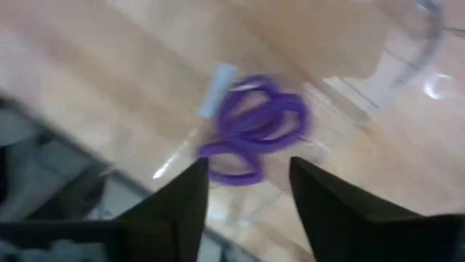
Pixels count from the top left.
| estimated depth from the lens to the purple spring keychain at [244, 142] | 167 mm |
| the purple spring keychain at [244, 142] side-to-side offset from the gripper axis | 1 mm left |
